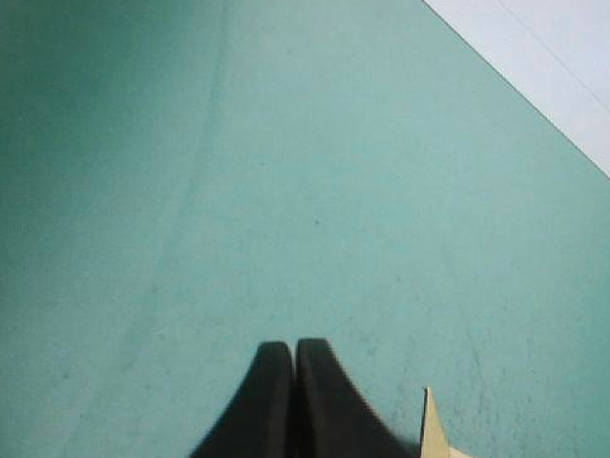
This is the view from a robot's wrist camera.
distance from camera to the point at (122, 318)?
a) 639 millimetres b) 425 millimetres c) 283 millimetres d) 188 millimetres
c)
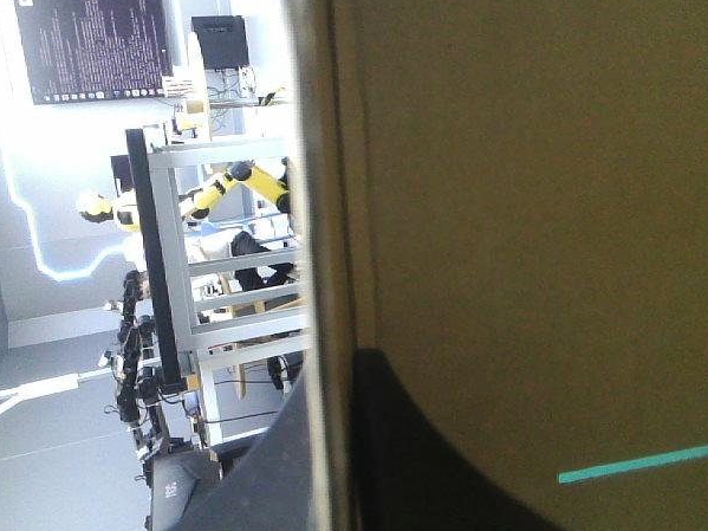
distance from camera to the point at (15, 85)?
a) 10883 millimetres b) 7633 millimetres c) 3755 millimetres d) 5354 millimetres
c)
